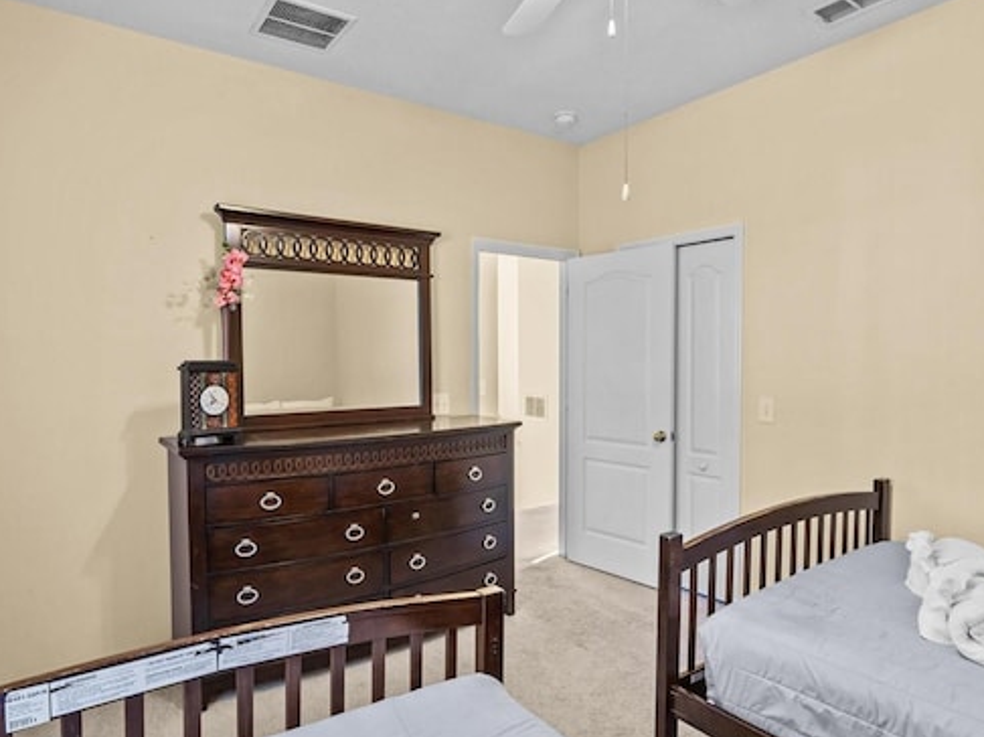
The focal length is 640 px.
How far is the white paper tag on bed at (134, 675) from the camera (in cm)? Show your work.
Edge pixels: (49, 701), (218, 654)
Actual size: about 31.4 cm
Size in the image = sqrt((218 - 49)^2 + (701 - 654)^2) = 175 px
Depth = focal length * actual size / size in the image = 640 * 31.4 / 175 = 114.8 cm
